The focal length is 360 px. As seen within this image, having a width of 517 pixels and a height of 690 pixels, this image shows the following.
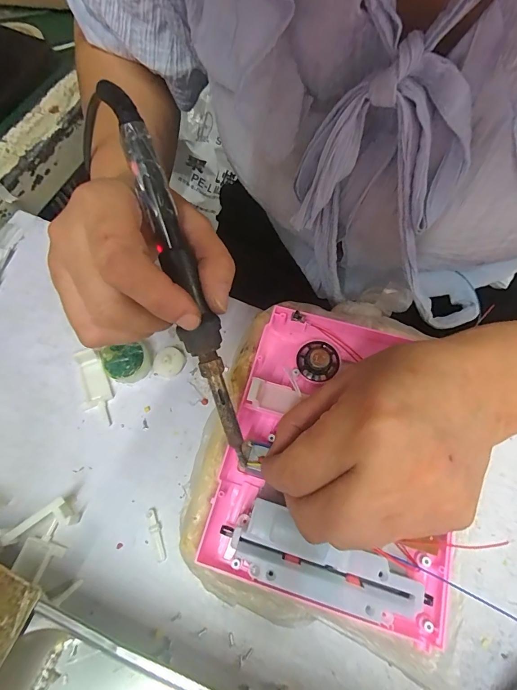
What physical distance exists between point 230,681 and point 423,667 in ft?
0.349

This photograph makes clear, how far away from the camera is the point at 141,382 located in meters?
0.275

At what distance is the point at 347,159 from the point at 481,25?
2.75 inches

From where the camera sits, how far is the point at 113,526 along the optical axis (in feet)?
0.782

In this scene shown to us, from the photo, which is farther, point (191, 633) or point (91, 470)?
point (91, 470)

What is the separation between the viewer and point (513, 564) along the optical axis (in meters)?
0.227

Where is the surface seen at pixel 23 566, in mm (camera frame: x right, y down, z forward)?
(-146, 137, 223)

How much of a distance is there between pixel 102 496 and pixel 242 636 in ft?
0.407

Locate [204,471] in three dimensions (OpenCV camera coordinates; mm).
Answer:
(-33, 76, 217)

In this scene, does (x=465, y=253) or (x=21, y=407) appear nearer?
(x=465, y=253)

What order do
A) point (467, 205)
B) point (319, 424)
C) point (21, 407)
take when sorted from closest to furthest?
point (319, 424) < point (467, 205) < point (21, 407)

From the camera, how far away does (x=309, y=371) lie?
0.777 ft

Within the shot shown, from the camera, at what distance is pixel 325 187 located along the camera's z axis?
0.202m

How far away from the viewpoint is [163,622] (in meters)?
0.218

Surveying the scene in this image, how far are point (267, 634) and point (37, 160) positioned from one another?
1.451 ft

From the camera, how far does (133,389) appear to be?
0.273m

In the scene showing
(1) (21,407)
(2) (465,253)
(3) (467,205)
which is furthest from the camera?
(1) (21,407)

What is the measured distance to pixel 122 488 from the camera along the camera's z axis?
24.7 cm

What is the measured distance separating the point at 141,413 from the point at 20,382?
0.099 meters

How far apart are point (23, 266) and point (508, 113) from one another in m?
0.358

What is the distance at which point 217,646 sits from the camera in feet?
0.697

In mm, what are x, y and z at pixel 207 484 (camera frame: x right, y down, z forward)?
(-30, 82, 211)

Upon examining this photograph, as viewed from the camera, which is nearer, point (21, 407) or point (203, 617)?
point (203, 617)
